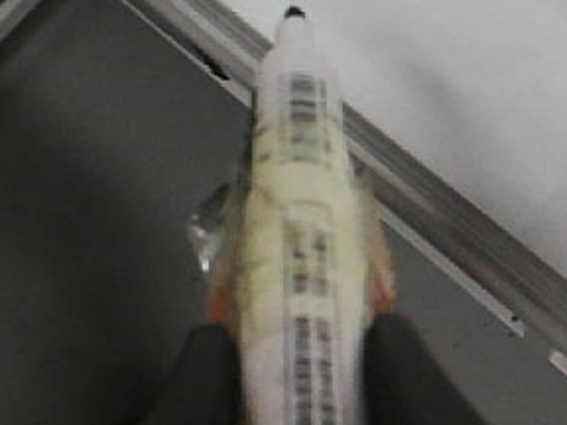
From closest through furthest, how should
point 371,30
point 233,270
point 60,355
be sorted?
point 233,270 < point 371,30 < point 60,355

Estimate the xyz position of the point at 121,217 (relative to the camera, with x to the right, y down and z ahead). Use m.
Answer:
(-0.205, 0.006, 1.229)

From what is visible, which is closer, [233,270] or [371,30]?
[233,270]

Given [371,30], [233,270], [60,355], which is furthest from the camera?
[60,355]

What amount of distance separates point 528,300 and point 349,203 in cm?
15.7

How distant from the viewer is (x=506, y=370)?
1.088 m

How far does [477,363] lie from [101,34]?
65.0 centimetres

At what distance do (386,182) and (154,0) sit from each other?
0.335 ft

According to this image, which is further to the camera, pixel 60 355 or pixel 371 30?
pixel 60 355

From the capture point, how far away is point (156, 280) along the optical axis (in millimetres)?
1199

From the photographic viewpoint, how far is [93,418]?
117.3 centimetres

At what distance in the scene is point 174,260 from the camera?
3.940 feet

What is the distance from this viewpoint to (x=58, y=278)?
4.024 feet

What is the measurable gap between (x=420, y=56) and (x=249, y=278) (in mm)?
153

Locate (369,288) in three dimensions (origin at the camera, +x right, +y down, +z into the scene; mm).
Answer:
(11, 9, 120)

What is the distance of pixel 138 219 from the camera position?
1.223 metres

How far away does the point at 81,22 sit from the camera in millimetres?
1306

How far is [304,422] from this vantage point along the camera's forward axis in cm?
9.6

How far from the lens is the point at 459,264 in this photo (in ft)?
0.918

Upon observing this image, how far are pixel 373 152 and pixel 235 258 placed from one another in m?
0.166

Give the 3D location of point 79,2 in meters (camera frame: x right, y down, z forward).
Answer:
(-0.280, -0.288, 1.314)

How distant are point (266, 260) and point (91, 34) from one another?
4.055 feet
